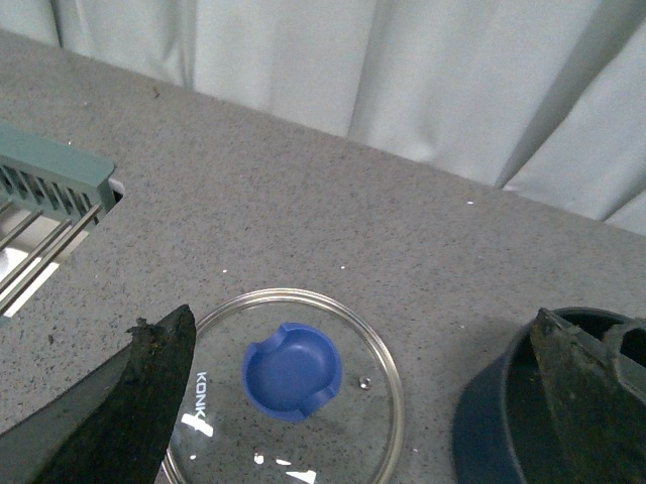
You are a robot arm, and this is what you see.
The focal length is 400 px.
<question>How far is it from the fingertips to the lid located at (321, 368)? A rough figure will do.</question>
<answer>Distance is 158 millimeters.</answer>
